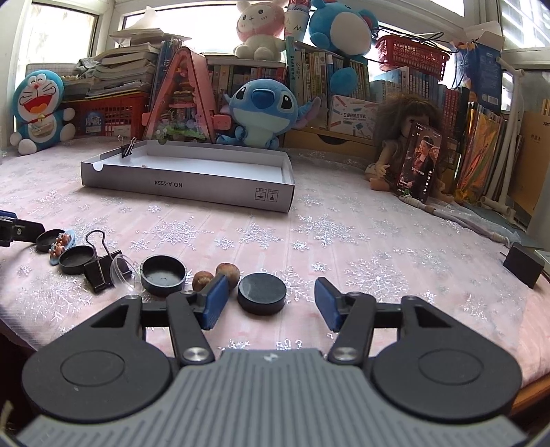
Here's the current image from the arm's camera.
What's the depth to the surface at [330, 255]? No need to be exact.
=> 24 cm
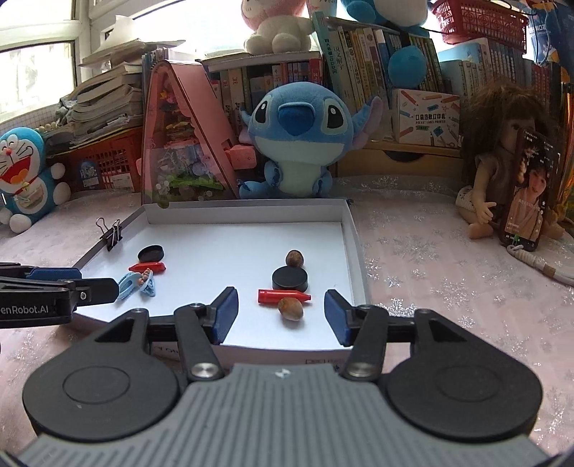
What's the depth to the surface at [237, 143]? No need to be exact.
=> 45 cm
